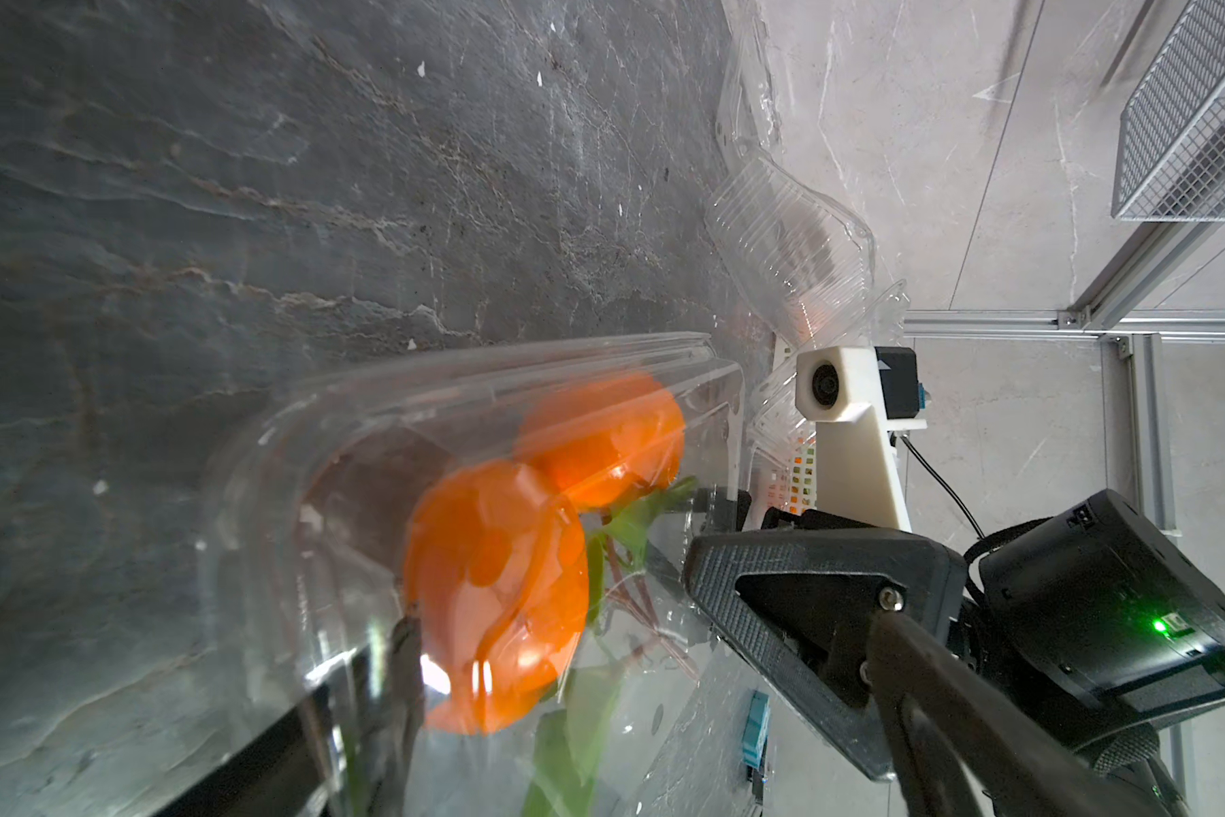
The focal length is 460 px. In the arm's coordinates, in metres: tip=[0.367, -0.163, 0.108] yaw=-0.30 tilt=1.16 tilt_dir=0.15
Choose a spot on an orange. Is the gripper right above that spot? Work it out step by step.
Orange: at (497, 574)
Spot straight below the gripper: (371, 564)
Gap right in the image ≈ -0.004 m
Gap up in the image ≈ 0.009 m (measured in the arm's xy plane; from this camera angle, the point appears below the landing spot)
Image right, in the arm's axes = (cos(yaw), sin(yaw)) = (cos(-0.30), sin(-0.30)) = (0.955, -0.296)
Image up, in the arm's axes = (-sin(yaw), cos(yaw)) = (0.296, 0.955)
Move = gap right × image right + gap up × image up = -0.004 × (0.955, -0.296) + 0.009 × (0.296, 0.955) = (-0.001, 0.010) m
Goal = tip + move = (0.367, -0.163) + (-0.001, 0.010) = (0.366, -0.153) m
Distance to move = √((-0.001)² + 0.010²) = 0.010 m
Lined up (within 0.02 m)? 0.010 < 0.02, so yes
